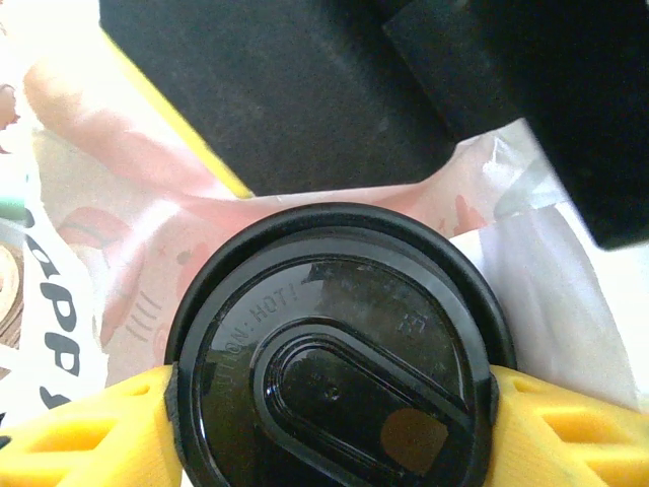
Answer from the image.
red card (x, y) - Not in frame
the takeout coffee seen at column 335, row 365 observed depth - 0.087 meters
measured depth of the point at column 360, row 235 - 0.092 meters
